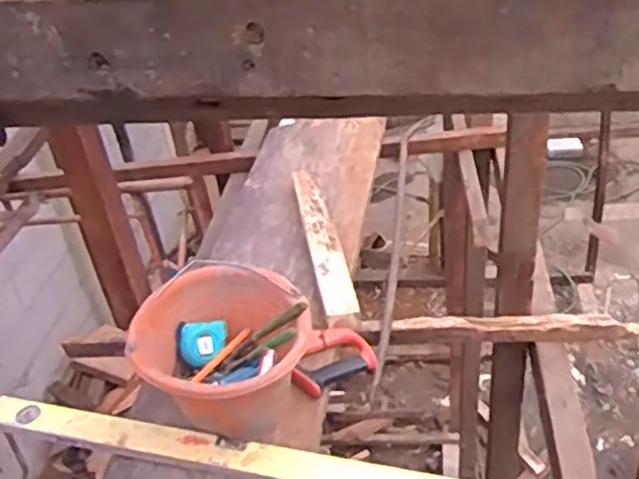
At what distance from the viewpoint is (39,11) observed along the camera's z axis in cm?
24.5

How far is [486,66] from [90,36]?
0.135m

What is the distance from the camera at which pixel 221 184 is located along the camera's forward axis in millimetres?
1944

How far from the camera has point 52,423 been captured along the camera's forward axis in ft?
3.471

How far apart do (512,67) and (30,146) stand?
1.983 m

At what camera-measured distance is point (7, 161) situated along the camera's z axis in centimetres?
198.1

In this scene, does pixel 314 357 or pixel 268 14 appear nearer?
pixel 268 14

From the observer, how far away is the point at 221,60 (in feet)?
0.806

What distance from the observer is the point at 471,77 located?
23.8 cm

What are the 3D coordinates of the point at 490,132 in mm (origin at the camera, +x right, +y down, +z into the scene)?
(418, -262, 1749)

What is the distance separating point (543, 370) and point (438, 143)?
2.556 ft

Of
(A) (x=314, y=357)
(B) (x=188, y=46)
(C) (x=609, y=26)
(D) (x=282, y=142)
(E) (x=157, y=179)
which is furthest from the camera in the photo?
(E) (x=157, y=179)

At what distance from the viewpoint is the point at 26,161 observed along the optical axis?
2.004m

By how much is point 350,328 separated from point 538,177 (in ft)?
1.254

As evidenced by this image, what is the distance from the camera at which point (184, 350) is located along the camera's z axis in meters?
1.073

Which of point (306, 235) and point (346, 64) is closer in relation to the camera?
point (346, 64)

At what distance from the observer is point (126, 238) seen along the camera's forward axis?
1.240 metres

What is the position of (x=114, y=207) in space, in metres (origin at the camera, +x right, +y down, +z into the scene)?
(-0.345, -0.053, 1.205)

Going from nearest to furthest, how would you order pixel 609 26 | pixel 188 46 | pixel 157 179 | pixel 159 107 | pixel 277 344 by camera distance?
pixel 609 26, pixel 188 46, pixel 159 107, pixel 277 344, pixel 157 179

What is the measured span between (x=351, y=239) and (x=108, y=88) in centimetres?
116.8

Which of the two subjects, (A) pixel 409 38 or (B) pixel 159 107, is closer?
(A) pixel 409 38

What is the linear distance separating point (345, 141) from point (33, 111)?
1.468 meters

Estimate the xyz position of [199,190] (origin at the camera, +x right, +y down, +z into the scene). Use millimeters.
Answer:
(-335, -138, 2008)
